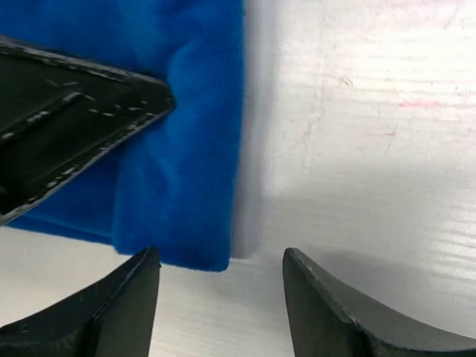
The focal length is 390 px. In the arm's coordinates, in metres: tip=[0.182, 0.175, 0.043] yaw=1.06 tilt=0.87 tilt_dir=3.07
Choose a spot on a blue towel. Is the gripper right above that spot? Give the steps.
Blue towel: pixel (166, 23)
Where the gripper would land: (254, 243)
Offset right in the picture ≈ -0.026 m
Offset up in the picture ≈ 0.091 m
Picture right, in the arm's axes = (cos(yaw), sin(yaw)) = (cos(1.06), sin(1.06)) = (0.489, 0.872)
Picture up, in the arm's axes = (-sin(yaw), cos(yaw)) = (-0.872, 0.489)
Move = offset right · picture right + offset up · picture up = -0.026 · (0.489, 0.872) + 0.091 · (-0.872, 0.489) = (-0.092, 0.022) m
Goal = tip + move = (0.182, 0.175) + (-0.092, 0.022) = (0.090, 0.197) m
Distance to move = √((-0.092)² + 0.022²) = 0.095 m
Lined up (within 0.02 m)? 0.095 ≥ 0.02, so no
